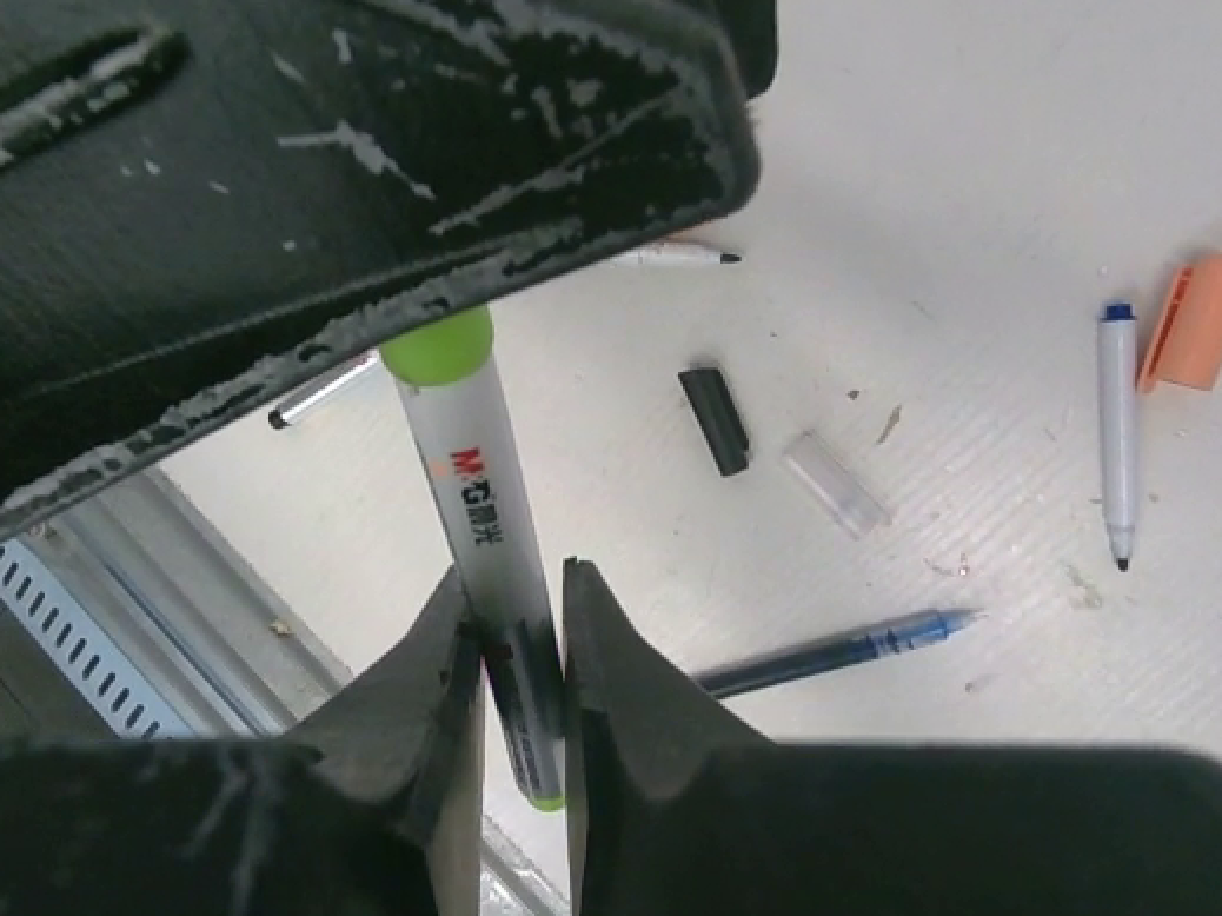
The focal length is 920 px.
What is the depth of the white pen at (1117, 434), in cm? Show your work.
Physical span ≈ 8.7 cm
Endpoints: (1116, 304), (1120, 568)
Span in the image = sqrt((1120 - 1116)^2 + (568 - 304)^2) = 264 px
Distance = focal length * physical span / span in the image = 920 * 8.7 / 264 = 30.3 cm
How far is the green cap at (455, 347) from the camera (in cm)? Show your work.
Physical span ≈ 1.1 cm
Endpoints: (392, 372), (493, 333)
Span in the image = sqrt((493 - 392)^2 + (372 - 333)^2) = 108 px
Distance = focal length * physical span / span in the image = 920 * 1.1 / 108 = 9.4 cm
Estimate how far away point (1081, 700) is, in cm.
31.4
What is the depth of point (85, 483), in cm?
7.1
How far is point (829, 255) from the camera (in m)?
0.32
